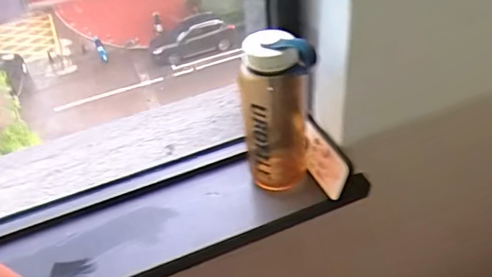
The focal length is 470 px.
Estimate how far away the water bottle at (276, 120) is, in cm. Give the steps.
Edge pixels: (280, 29), (264, 189)
Actual span ~ 23.7 cm
Span in pixels = sqrt((280 - 264)**2 + (189 - 29)**2) = 161 px
Depth = focal length * actual span / span in pixels = 470 * 23.7 / 161 = 69.2 cm
